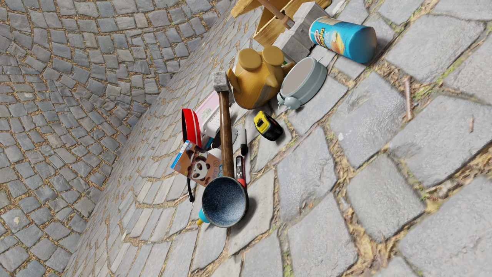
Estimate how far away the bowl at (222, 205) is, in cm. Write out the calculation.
Opposite edges: (225, 176), (225, 228)
Actual size across the line of sight ≈ 11.8 cm
Size in the image = 228 − 176 = 52 px
Focal length ≈ 350 px
Depth = focal length × actual size / size in the image = 350 × 11.8 / 52 = 79.4 cm
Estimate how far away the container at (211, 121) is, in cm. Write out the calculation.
Opposite edges: (219, 106), (202, 134)
Actual size across the line of sight ≈ 10.9 cm
Size in the image = √((219 − 202)² + (134 − 106)²) = 33 px
Depth = focal length × actual size / size in the image = 350 × 10.9 / 33 = 115.6 cm
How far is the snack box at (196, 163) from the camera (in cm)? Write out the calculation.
Opposite edges: (180, 150), (222, 175)
Actual size across the line of sight ≈ 13.4 cm
Size in the image = √((222 − 180)² + (175 − 150)²) = 49 px
Depth = focal length × actual size / size in the image = 350 × 13.4 / 49 = 95.7 cm
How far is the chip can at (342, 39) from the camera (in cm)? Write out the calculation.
Opposite edges: (308, 31), (376, 46)
Actual size across the line of sight ≈ 15.6 cm
Size in the image = √((376 − 308)² + (46 − 31)²) = 70 px
Depth = focal length × actual size / size in the image = 350 × 15.6 / 70 = 78.0 cm
